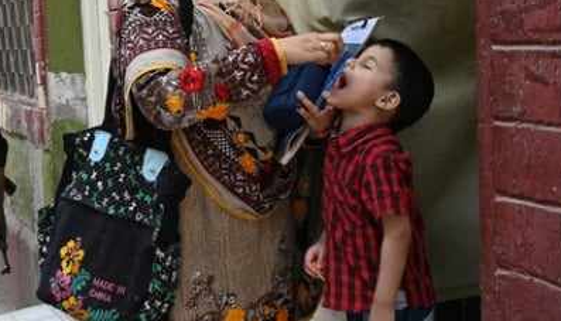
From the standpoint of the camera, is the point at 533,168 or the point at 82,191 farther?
the point at 82,191

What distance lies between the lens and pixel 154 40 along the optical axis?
1766mm

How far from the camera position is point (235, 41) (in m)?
1.91

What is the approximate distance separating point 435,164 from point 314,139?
0.48m

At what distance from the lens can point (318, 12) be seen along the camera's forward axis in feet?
7.78

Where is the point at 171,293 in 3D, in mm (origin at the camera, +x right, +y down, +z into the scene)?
(-240, 292, 1916)

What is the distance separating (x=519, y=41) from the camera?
1.46 metres

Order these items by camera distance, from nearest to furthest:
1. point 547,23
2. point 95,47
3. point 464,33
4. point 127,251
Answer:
point 547,23 < point 127,251 < point 464,33 < point 95,47

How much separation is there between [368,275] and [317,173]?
15.2 inches

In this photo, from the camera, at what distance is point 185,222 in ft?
6.35

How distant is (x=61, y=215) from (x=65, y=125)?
275cm

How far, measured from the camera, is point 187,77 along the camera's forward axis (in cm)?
171

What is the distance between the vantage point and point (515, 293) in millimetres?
1538

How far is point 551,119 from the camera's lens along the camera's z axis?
1.42 metres

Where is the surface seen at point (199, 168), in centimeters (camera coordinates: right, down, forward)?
(-18, 2, 191)

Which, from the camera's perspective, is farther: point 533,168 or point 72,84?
point 72,84

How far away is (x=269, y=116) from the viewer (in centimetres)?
189

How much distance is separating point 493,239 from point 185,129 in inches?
27.8

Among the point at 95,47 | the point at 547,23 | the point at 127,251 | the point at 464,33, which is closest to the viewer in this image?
the point at 547,23

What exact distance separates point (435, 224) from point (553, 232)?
0.95 metres

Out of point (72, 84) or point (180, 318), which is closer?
point (180, 318)

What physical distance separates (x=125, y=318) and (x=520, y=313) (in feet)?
2.74

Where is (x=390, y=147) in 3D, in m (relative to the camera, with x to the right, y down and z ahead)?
(0.23, -0.03, 1.81)
